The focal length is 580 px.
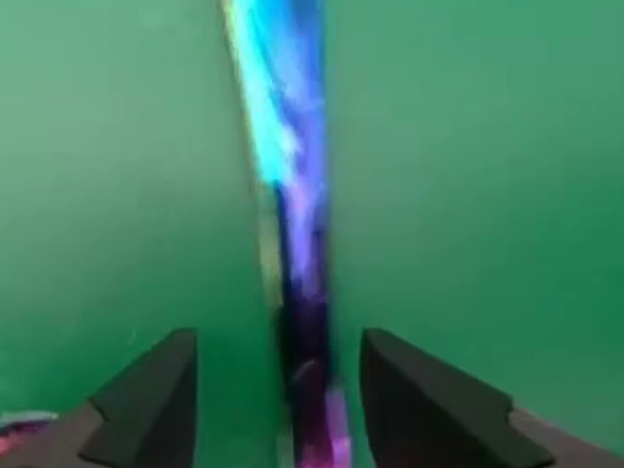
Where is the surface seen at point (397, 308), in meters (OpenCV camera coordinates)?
(0.017, 0.016, 0.124)

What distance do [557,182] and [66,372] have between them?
11.0 cm

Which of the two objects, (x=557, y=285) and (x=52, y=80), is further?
(x=557, y=285)

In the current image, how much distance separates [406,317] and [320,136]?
0.042 metres

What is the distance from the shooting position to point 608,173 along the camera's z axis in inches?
5.29

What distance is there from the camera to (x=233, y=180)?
0.118 meters

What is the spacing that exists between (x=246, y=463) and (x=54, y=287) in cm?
5.3

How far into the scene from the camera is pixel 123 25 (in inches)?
4.50

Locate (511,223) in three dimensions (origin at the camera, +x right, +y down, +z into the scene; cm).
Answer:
(4.1, -0.2, 13.0)

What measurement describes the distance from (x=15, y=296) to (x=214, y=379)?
4.4 centimetres

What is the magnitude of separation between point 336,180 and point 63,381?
2.74 inches

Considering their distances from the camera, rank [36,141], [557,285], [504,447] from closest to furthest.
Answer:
[504,447] < [36,141] < [557,285]

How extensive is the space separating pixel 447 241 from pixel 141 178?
6.5 cm

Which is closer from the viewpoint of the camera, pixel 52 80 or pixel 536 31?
pixel 52 80

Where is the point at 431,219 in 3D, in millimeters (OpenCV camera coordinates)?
(24, -3, 126)

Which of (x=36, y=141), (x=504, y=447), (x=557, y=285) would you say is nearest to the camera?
(x=504, y=447)

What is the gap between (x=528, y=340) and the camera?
130 mm

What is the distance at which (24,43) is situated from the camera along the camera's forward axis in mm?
110

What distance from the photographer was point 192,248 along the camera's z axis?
0.380ft

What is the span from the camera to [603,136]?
13.5cm

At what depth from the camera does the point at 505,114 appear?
0.130 meters

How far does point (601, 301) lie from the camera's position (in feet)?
0.437

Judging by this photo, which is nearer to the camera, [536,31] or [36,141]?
[36,141]
